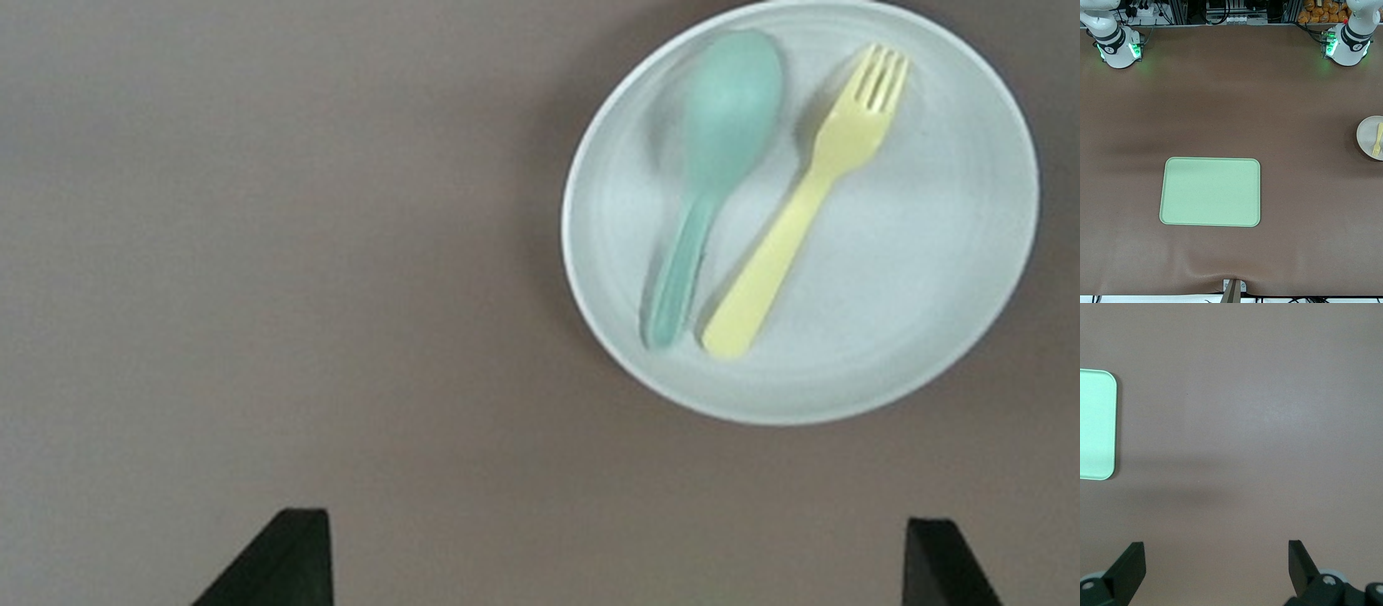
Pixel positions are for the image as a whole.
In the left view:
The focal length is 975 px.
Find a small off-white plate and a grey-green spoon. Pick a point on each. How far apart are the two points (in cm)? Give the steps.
Small off-white plate: at (925, 258), depth ~ 44.2 cm
Grey-green spoon: at (710, 181), depth ~ 40.5 cm
Difference across the image ~ 10.5 cm
Depth difference = 44.2 - 40.5 = 3.7 cm
Total distance = sqrt(difference across the image**2 + depth difference**2) = sqrt(10.5**2 + 3.7**2) = 11.1 cm
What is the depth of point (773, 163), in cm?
41.9
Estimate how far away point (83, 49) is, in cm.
38.0
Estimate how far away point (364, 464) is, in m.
0.473
